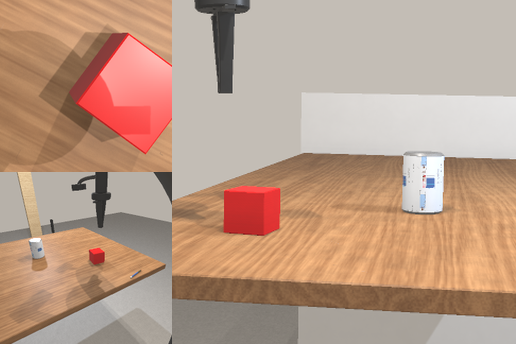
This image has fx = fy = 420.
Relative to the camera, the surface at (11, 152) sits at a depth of 14.6 in.
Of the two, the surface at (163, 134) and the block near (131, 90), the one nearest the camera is the block near (131, 90).
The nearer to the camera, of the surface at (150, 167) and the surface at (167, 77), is the surface at (167, 77).
